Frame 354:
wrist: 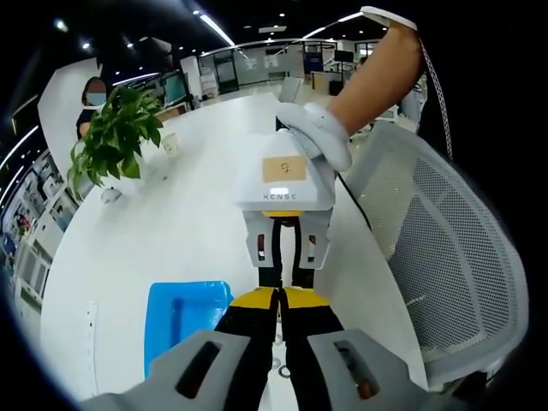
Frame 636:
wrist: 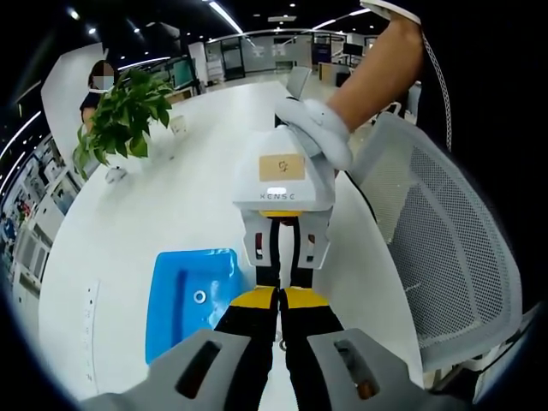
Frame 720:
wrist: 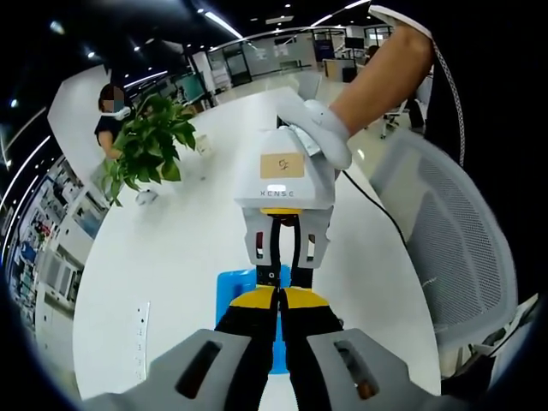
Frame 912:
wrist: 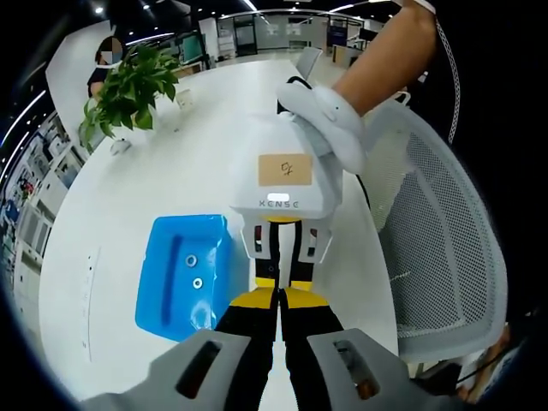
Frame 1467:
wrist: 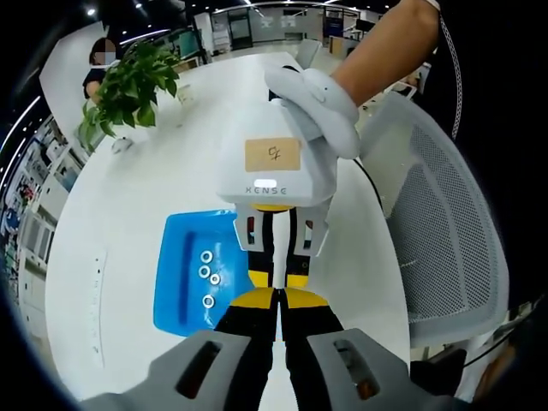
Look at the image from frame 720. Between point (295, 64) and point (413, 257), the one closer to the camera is point (413, 257).
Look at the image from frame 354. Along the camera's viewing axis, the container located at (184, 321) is 198 millimeters out.
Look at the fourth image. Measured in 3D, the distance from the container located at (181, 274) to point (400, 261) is 358 millimeters.
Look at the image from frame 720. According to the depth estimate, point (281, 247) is 352 millimeters from the camera.
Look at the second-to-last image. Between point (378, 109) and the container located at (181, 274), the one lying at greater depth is point (378, 109).
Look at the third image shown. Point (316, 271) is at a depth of 303 millimeters.
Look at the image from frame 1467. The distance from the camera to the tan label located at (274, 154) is 79 millimeters.
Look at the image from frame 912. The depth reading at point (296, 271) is 168 millimeters.
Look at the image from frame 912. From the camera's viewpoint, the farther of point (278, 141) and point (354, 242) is point (354, 242).
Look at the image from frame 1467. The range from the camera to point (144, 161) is 409 millimeters.
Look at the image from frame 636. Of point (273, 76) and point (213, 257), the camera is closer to point (213, 257).
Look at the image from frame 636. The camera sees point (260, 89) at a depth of 1084 millimeters.
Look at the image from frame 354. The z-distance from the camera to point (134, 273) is 257 millimeters.
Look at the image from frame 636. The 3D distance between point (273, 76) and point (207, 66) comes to 2429 millimeters.
